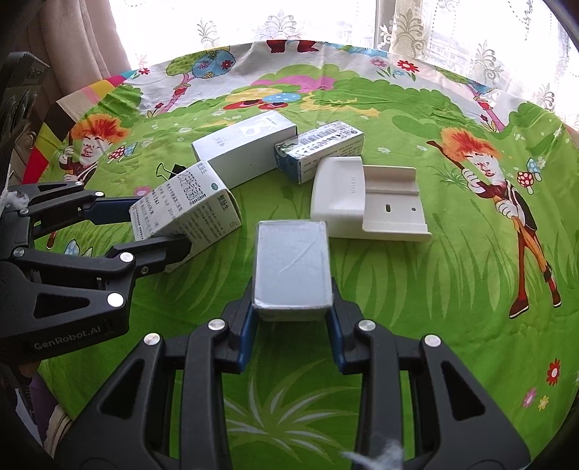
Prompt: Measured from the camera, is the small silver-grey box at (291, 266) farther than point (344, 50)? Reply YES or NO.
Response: NO

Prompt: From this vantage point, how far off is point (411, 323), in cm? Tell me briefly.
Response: The depth is 11.0 centimetres.

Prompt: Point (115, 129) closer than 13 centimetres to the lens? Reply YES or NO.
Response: NO

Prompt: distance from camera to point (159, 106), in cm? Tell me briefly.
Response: 32.7 centimetres, roughly.

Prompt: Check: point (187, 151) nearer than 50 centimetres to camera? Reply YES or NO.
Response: YES

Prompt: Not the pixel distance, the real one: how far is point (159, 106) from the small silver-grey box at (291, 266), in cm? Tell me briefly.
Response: That's roughly 42.3 centimetres.

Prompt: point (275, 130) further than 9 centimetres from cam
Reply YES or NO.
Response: YES

